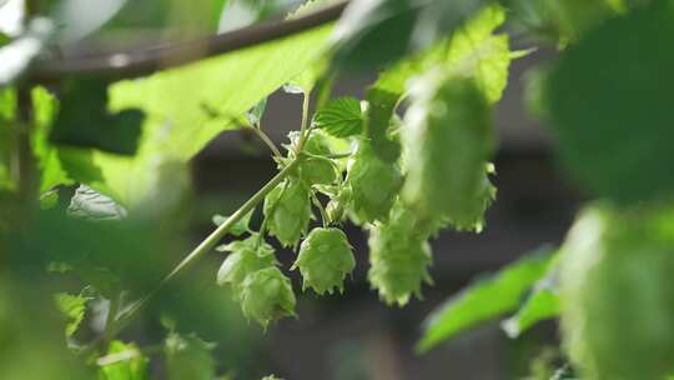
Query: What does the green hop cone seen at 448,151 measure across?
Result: About 24 mm
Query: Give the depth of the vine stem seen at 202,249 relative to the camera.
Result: About 730 mm
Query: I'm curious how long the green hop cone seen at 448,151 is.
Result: About 41 mm
